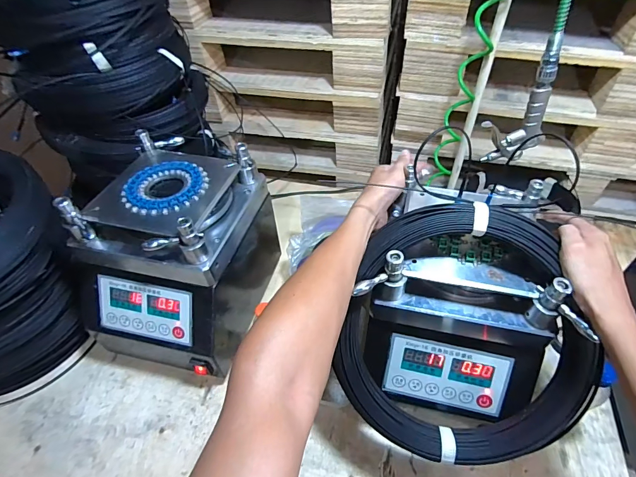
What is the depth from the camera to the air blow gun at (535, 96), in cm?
49.5
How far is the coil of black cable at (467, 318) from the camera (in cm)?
41.1
